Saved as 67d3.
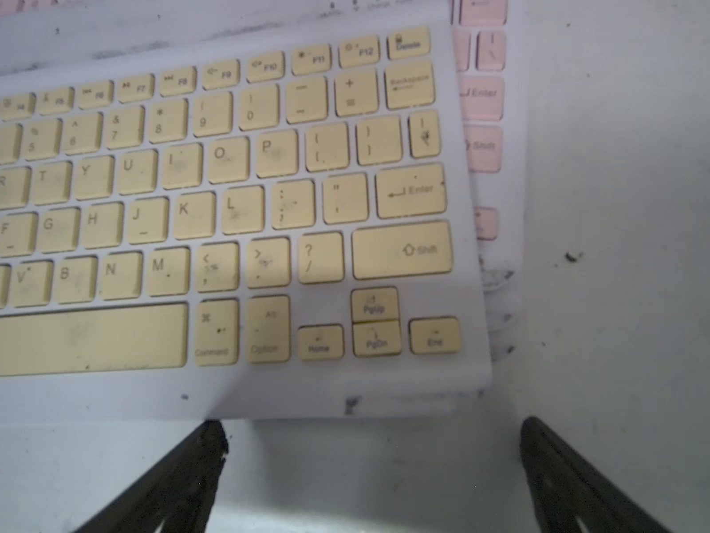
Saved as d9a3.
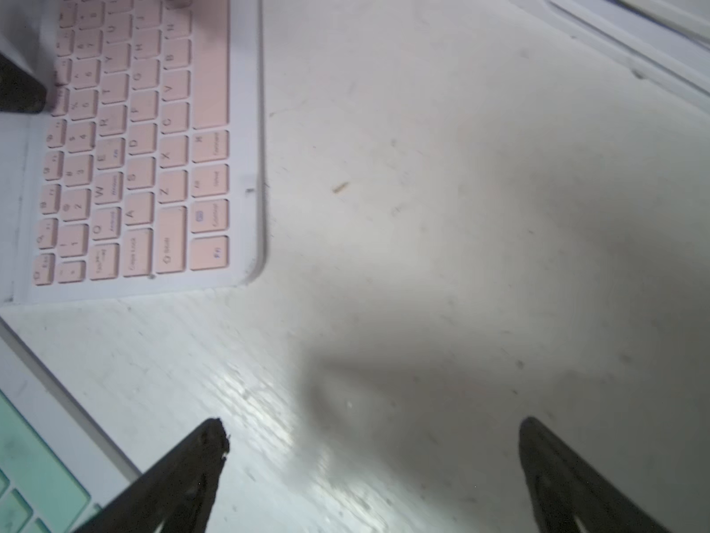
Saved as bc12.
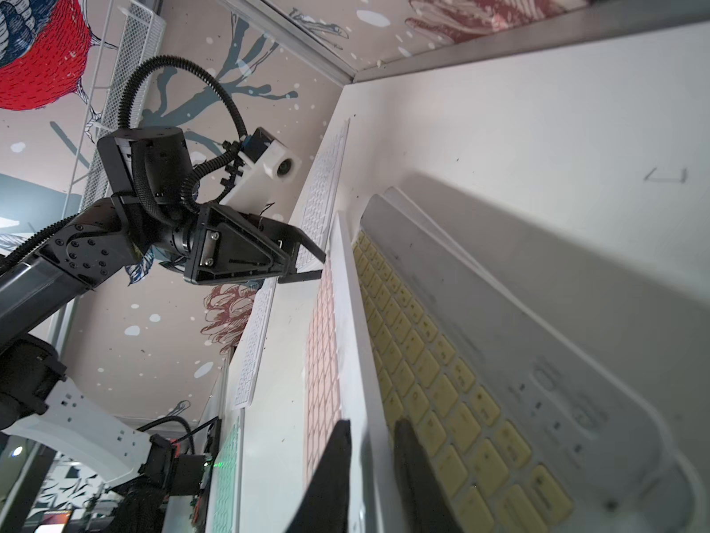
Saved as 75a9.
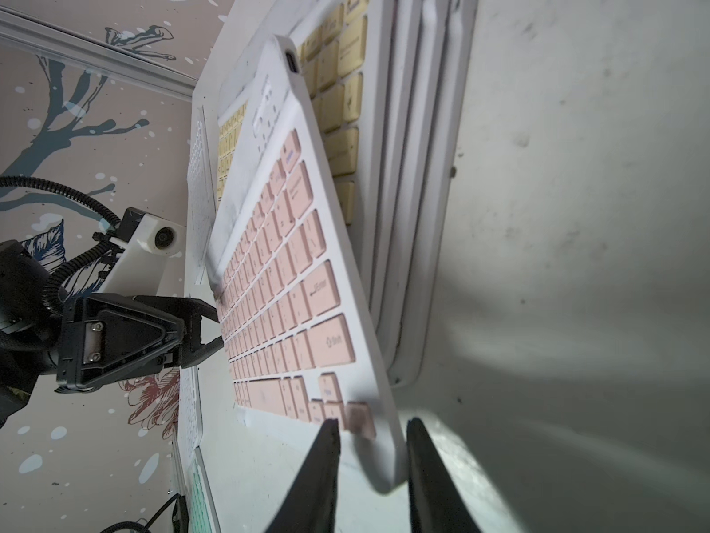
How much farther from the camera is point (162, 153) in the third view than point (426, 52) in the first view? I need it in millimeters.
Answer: 185 millimeters
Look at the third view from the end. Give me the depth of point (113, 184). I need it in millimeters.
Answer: 156 millimeters
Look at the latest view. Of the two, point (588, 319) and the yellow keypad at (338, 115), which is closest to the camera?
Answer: Point (588, 319)
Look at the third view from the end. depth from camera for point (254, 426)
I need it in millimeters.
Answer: 133 millimeters
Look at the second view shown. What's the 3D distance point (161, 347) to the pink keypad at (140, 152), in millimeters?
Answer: 92 millimeters
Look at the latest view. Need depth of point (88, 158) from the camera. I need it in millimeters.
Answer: 607 millimeters
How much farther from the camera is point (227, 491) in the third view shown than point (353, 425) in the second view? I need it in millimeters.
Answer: 351 millimeters
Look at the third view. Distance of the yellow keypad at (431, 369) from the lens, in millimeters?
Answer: 152 millimeters
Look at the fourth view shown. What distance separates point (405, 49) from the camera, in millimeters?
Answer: 90 millimeters
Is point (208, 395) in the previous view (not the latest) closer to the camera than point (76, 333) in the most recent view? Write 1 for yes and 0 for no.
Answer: 0
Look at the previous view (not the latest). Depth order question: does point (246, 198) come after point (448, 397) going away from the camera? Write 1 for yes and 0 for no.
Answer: 1
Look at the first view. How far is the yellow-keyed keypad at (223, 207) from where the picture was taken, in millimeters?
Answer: 107 millimeters
